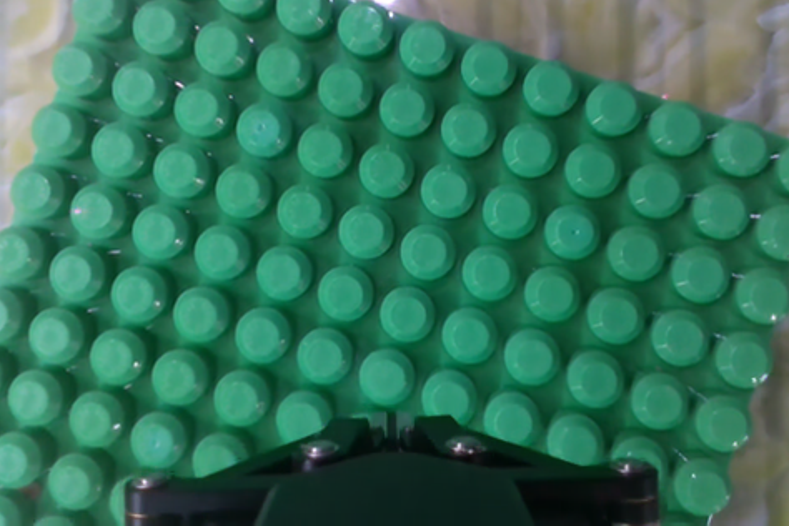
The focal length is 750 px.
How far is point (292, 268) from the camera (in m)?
0.363
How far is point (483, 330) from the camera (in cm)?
36.0
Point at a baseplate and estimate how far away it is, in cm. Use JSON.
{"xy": [362, 217], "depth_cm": 36.4}
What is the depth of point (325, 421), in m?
0.360
